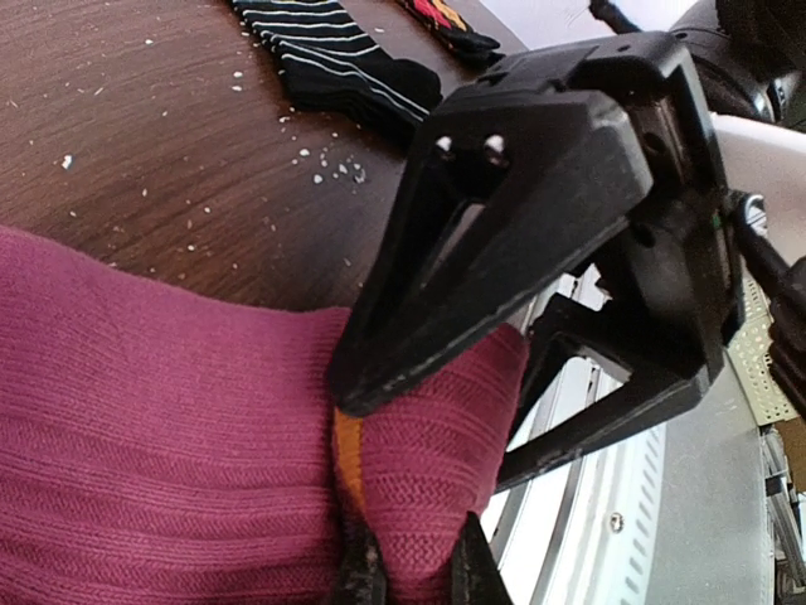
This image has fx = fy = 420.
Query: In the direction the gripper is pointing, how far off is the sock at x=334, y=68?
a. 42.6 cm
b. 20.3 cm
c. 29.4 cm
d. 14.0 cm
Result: d.
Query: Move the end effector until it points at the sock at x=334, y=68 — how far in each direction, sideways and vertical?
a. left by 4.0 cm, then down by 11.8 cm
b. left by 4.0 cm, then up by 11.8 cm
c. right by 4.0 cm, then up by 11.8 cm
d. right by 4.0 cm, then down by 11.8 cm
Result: b.
